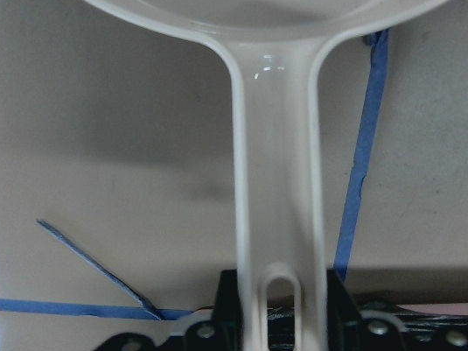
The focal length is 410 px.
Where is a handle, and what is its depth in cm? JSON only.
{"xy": [280, 226], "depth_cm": 15.0}
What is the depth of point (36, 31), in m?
0.222
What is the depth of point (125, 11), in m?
0.159
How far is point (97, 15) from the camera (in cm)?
22.1
